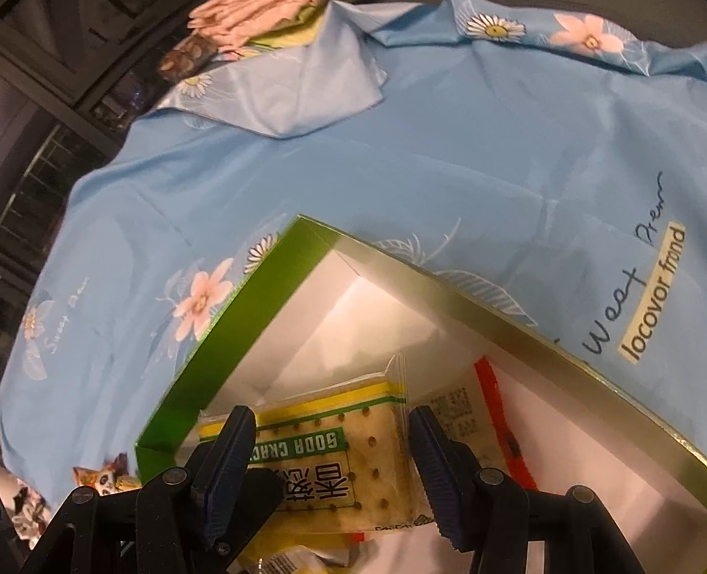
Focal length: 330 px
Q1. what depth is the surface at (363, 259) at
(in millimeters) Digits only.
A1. 178

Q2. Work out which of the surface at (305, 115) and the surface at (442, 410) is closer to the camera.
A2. surface at (442, 410)

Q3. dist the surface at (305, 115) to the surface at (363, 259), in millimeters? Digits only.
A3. 331

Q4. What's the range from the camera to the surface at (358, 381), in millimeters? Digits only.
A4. 110

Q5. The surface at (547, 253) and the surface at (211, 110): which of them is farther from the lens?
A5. surface at (211, 110)

